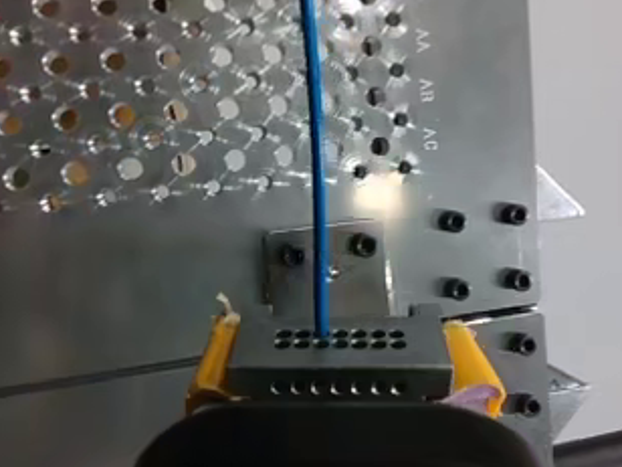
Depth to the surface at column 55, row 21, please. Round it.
23 cm
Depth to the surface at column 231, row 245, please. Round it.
25 cm
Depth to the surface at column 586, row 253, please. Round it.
32 cm
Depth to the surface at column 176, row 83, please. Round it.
24 cm
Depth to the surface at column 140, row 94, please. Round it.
23 cm
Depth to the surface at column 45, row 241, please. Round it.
23 cm
